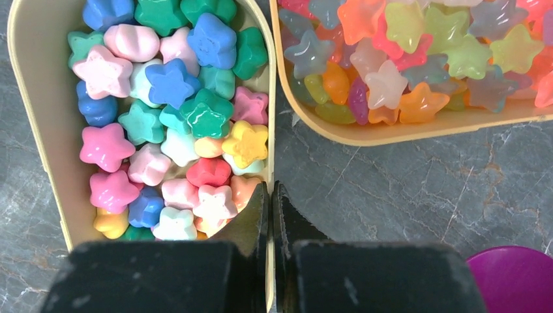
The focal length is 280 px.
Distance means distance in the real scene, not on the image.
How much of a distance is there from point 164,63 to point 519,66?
0.539 feet

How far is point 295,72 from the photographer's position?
12.6cm

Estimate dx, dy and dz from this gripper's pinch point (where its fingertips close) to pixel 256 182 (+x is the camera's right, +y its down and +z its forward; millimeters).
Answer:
(-8, -3, 4)

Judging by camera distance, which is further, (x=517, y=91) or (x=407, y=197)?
(x=407, y=197)

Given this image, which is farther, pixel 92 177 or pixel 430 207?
pixel 430 207

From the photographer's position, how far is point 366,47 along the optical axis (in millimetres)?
122

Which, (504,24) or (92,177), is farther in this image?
(92,177)

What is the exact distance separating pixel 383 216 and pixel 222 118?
127mm

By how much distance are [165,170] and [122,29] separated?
69 millimetres

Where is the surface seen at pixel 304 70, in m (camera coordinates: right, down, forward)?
(0.013, -0.039, 0.127)

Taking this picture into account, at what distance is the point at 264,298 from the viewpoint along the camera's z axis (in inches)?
2.38

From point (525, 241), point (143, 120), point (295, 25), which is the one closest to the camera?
point (295, 25)

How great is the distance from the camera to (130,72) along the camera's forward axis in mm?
128

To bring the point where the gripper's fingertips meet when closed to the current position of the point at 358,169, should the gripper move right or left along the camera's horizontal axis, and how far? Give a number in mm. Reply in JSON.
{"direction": "right", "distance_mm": 53}

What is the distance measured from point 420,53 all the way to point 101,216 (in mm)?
178

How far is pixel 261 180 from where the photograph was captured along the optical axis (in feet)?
0.512

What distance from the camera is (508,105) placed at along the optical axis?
5.15 inches

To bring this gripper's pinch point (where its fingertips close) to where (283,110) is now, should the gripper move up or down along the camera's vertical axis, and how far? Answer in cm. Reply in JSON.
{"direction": "up", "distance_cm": 4.3}

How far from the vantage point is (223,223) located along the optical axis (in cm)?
14.9

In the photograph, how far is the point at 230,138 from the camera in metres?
0.133

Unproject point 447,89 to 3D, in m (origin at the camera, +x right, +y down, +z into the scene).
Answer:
(0.080, -0.032, 0.129)

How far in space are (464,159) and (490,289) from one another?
3.54 inches

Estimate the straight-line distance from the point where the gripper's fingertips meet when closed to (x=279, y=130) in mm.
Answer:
35

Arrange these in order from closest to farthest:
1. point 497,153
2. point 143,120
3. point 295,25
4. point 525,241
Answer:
1. point 295,25
2. point 143,120
3. point 497,153
4. point 525,241

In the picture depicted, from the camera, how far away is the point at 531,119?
0.122 meters

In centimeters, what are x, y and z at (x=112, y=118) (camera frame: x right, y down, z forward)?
(-8.1, -1.9, 13.9)

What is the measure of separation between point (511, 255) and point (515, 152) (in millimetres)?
66
